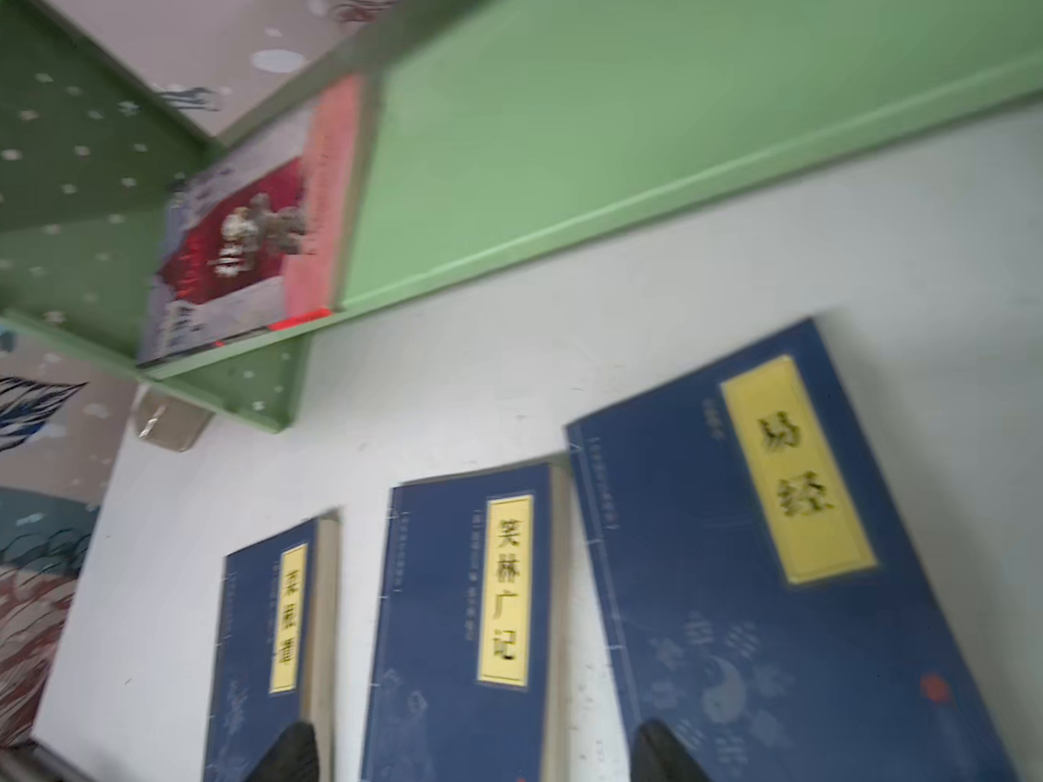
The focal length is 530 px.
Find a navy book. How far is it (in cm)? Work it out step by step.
Pixel: (782, 643)
Opposite edges: (622, 711), (925, 576)
Apparent span = √((925 - 622)² + (711 - 576)²) = 332 px
True span ≈ 12.8 cm
Depth = focal length · true span / apparent span = 530 · 12.8 / 332 = 20.4 cm
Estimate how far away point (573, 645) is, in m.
0.271
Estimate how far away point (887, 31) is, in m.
0.147
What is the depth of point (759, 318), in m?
0.269
